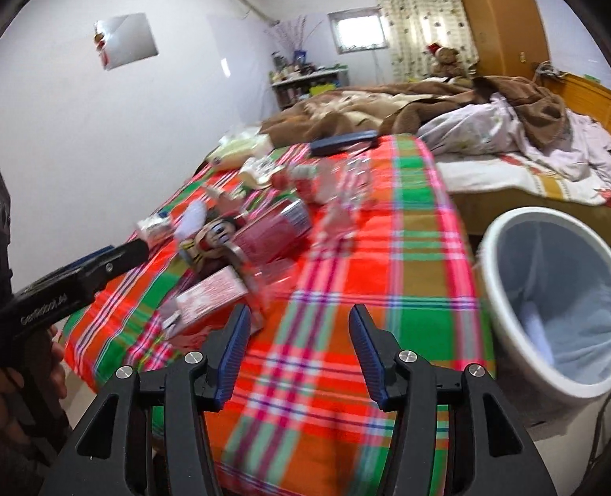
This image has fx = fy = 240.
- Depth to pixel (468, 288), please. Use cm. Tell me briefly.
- The z-distance from the camera to pixel (468, 288) is 17.1 cm.
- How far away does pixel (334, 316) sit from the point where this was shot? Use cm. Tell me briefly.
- Pixel (334, 316) sits 18.9 cm from the camera.
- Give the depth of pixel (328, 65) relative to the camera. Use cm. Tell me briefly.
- Pixel (328, 65) has a depth from the camera of 214.1 cm.
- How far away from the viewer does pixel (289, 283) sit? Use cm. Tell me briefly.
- The z-distance from the camera to pixel (289, 283) is 23.0 cm.
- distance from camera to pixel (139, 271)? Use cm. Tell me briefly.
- Pixel (139, 271) is at a depth of 31.3 cm.
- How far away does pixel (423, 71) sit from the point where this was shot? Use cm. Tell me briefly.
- From where the picture was taken, pixel (423, 71) is about 180.7 cm away.
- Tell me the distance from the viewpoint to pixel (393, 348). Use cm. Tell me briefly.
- The estimated depth of pixel (393, 348) from the camera is 8.1 cm.
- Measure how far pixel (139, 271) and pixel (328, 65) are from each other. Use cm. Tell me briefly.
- Measured in 3D, the distance from pixel (139, 271) to pixel (328, 65) is 280.2 cm.
